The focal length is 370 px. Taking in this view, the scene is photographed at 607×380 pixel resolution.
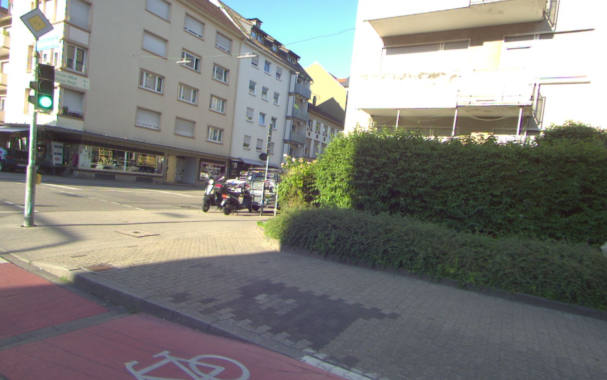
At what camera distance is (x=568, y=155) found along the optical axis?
7.09 m

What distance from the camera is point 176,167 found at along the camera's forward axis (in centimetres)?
3305

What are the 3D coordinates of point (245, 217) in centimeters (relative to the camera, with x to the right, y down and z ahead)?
(-204, 92, 1284)

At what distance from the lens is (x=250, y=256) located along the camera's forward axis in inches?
262

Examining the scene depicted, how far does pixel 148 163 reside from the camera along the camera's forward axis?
97.7ft

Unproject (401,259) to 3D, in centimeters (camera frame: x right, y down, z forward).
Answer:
(165, 111, 619)

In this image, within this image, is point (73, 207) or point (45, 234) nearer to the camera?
point (45, 234)

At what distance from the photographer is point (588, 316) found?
4.85 meters

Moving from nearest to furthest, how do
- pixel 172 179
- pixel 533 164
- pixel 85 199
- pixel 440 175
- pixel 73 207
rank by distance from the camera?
pixel 533 164 → pixel 440 175 → pixel 73 207 → pixel 85 199 → pixel 172 179

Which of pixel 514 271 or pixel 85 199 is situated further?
pixel 85 199

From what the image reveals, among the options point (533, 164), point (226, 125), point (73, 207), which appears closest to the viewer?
point (533, 164)

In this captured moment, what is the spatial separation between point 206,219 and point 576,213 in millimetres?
9328

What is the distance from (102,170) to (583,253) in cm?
2717

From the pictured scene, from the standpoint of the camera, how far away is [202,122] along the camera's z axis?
33.5m

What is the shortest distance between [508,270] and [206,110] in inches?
1246

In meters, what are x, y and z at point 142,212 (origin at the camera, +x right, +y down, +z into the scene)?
(-5.03, 0.68, 11.39)

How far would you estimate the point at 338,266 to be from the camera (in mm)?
6458

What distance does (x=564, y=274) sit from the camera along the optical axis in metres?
5.24

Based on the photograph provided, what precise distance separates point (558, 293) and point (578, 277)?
0.36 meters

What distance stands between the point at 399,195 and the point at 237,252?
13.5ft

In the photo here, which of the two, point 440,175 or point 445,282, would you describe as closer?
point 445,282

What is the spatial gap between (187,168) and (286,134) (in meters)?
14.7

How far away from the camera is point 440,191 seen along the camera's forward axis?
8397 millimetres
